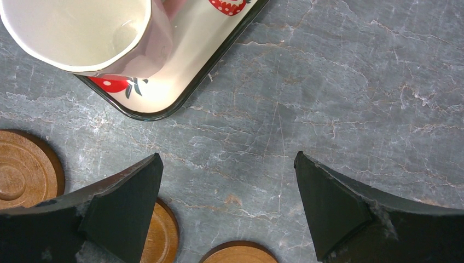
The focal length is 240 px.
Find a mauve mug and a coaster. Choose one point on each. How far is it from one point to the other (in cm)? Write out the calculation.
Mauve mug: pixel (102, 38), depth ≈ 21.0 cm
Coaster: pixel (236, 251), depth ≈ 26.8 cm
Difference across the image ≈ 25.0 cm
Depth difference = 26.8 − 21.0 = 5.8 cm
Total distance = √(difference across the image² + depth difference²) = √(25.0² + 5.8²) = 25.7 cm
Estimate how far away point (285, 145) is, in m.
0.266
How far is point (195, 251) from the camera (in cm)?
27.4
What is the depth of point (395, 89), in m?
0.265
